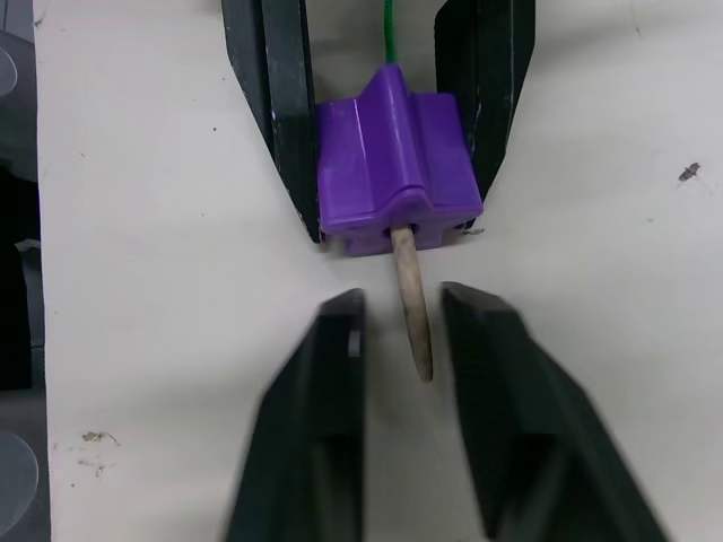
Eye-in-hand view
[request] Say the depth of the purple block. No need to be exact.
[reply] The distance between the lens and the purple block is 8 cm.
[request] How wide is the purple block where the fingers would close on it? No need to be exact.
[reply] The real width of the purple block is roughly 3 cm.
